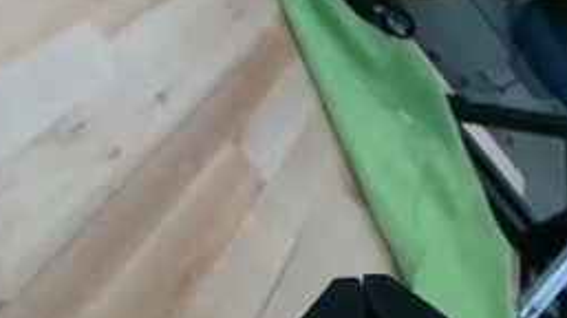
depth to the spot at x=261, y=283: 48.7 centimetres
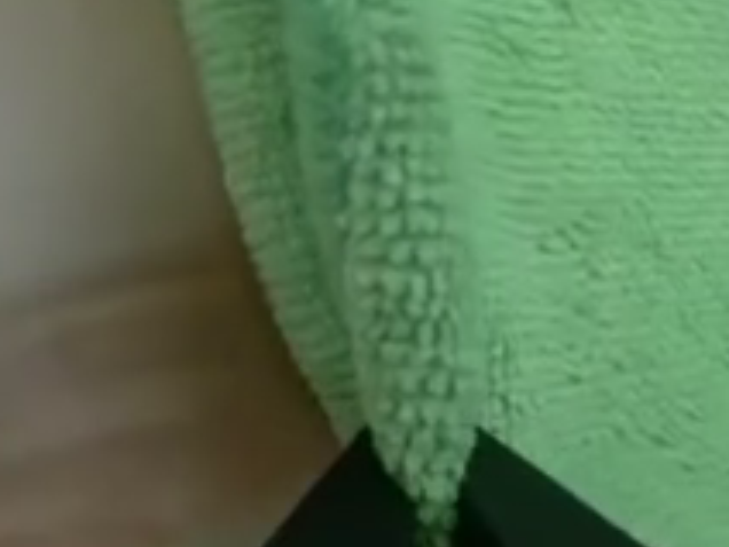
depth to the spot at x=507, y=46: 13.3 centimetres
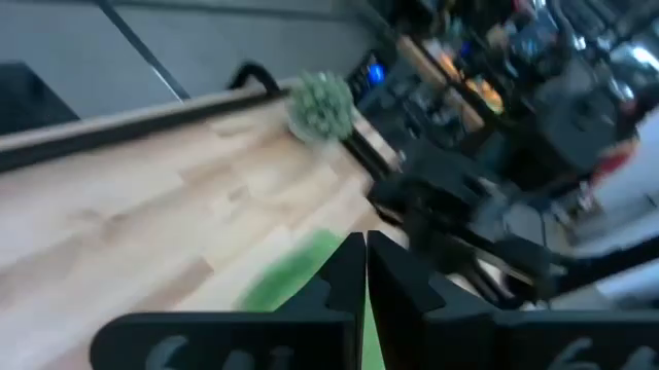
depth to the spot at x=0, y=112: 64.7 centimetres
